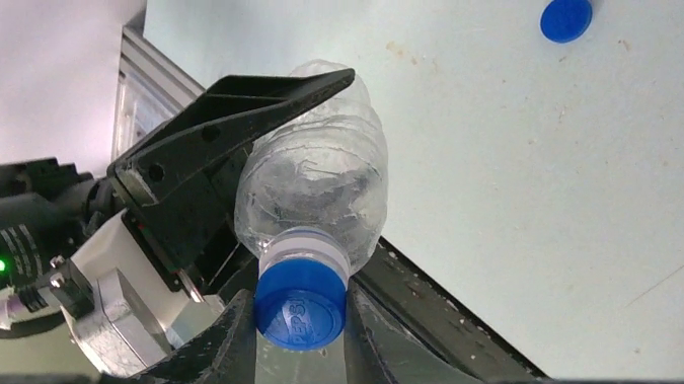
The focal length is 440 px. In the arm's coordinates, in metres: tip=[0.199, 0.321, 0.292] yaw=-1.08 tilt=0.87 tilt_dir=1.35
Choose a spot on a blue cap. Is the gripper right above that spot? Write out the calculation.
Blue cap: at (301, 291)
Going straight down, the gripper lands at: (543, 169)
Gap right in the picture: about 0.011 m, after correcting for the viewing angle (in raw pixels, the point is left of the landing spot)
Gap up in the picture: about 0.011 m, after correcting for the viewing angle (in raw pixels, the point is below the landing spot)
Picture right, in the arm's axes = (cos(yaw), sin(yaw)) = (cos(-1.08), sin(-1.08)) = (0.471, -0.882)
Picture up, in the arm's axes = (-sin(yaw), cos(yaw)) = (0.882, 0.471)
Move = gap right * picture right + gap up * picture up = 0.011 * (0.471, -0.882) + 0.011 * (0.882, 0.471) = (0.015, -0.005) m
Goal = tip + move = (0.199, 0.321) + (0.015, -0.005) = (0.214, 0.316) m
Distance to move = sqrt(0.015^2 + (-0.005)^2) = 0.016 m
Lined up (within 0.02 m)? 0.016 < 0.02, so yes
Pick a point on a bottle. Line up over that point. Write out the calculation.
Bottle: at (310, 210)
Going straight down, the gripper lands at: (543, 169)
Gap right in the picture: about -0.020 m
Gap up in the picture: about 0.021 m, after correcting for the viewing angle (in raw pixels, the point is below the landing spot)
Picture right, in the arm's axes = (cos(yaw), sin(yaw)) = (cos(-1.08), sin(-1.08)) = (0.471, -0.882)
Picture up, in the arm's axes = (-sin(yaw), cos(yaw)) = (0.882, 0.471)
Move = gap right * picture right + gap up * picture up = -0.020 * (0.471, -0.882) + 0.021 * (0.882, 0.471) = (0.009, 0.028) m
Goal = tip + move = (0.199, 0.321) + (0.009, 0.028) = (0.208, 0.349) m
Distance to move = sqrt(0.009^2 + 0.028^2) = 0.029 m
Lined up already (within 0.02 m)? 0.029 >= 0.02, so no
